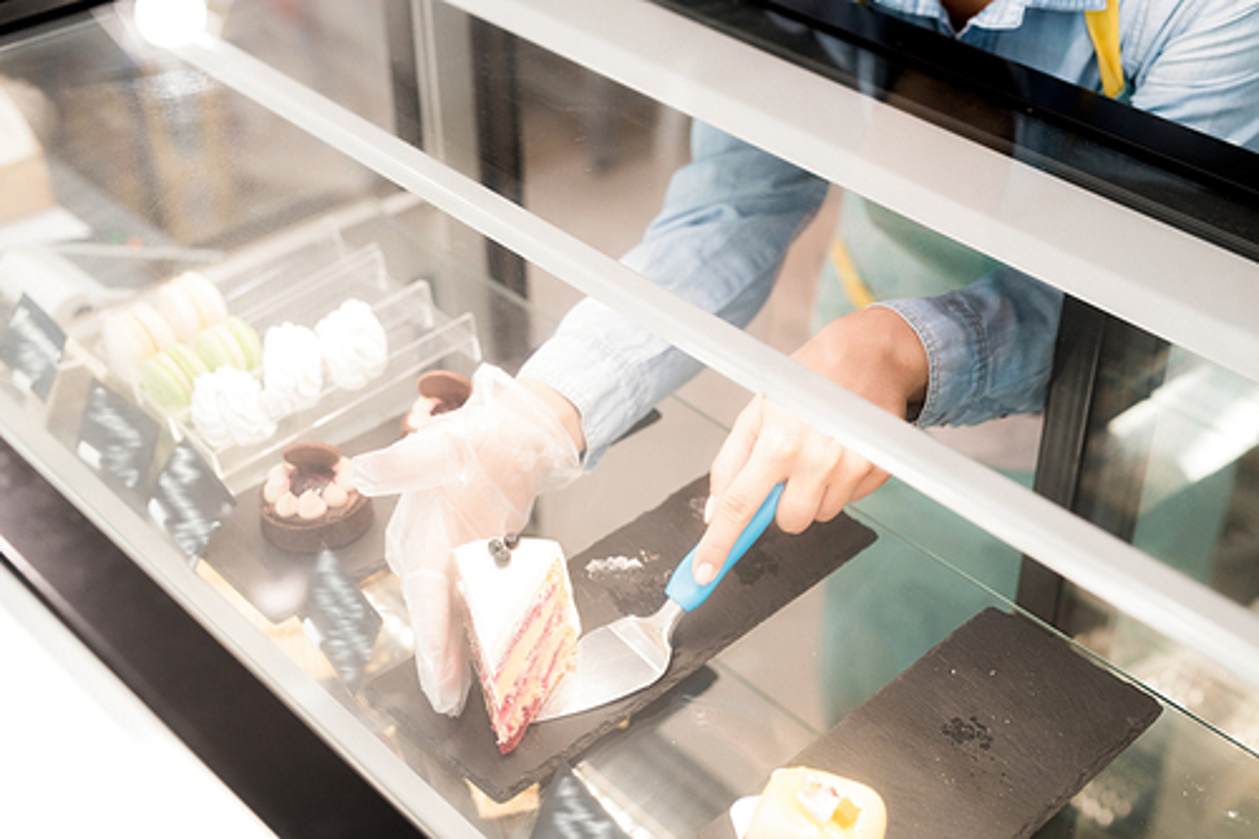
[request] Give the depth of the clear plastic tray at (308, 306) relative to the camera.
[reply] 116.4 centimeters.
[request] Distance of the denim sleeve at (691, 263) from camera < 190 centimeters?
[reply] yes
[request] Please tell me the depth of the cake server at (643, 636) as seen from the camera.
[reply] Depth: 94.6 centimeters.
[request] Determine whether the black tray at (630, 598) is located at a distance greater than 50 centimeters from the camera.
[reply] yes
[request] need distance the clear plastic tray at (308, 306) to the denim sleeve at (691, 263)
[reply] About 30.9 centimeters.
[request] i need the depth for the cake slice at (517, 626)
[reply] Maybe 93.3 centimeters.
